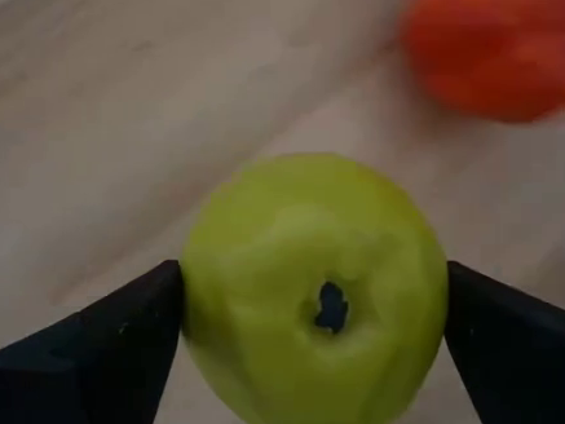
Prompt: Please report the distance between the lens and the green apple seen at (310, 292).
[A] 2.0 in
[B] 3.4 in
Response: [B]

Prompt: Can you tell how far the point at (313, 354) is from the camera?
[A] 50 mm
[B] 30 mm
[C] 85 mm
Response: [C]

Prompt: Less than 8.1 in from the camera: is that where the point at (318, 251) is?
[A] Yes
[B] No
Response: [A]

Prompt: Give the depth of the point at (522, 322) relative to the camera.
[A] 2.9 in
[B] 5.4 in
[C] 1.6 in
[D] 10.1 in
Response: [A]

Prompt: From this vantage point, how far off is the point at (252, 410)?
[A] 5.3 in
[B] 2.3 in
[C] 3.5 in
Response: [C]

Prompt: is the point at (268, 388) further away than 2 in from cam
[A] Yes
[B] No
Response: [A]

